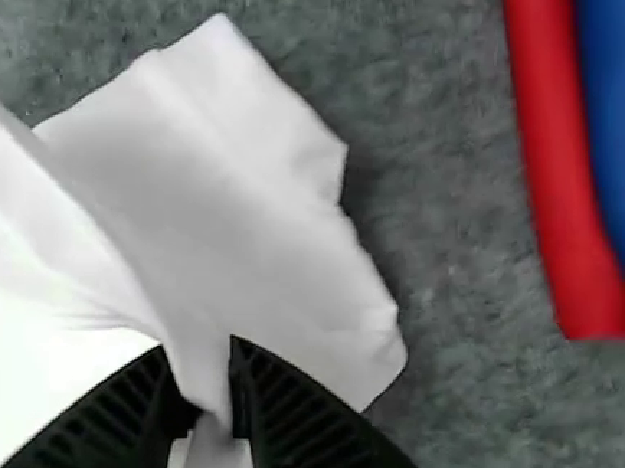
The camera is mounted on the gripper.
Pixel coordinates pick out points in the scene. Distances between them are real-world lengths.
dist the spot at pixel x=441, y=281 to the spot at pixel x=326, y=120: 6 centimeters
the spot at pixel x=389, y=23 to the spot at pixel x=604, y=382 straight line: 12 centimeters
the spot at pixel x=441, y=281 distance from viewpoint: 20 centimeters
estimated depth of the spot at pixel x=576, y=405: 21 centimeters
the spot at pixel x=378, y=167 depth from viewpoint: 19 centimeters
farther one between the spot at pixel x=389, y=23 and the spot at pixel x=316, y=405: the spot at pixel x=389, y=23
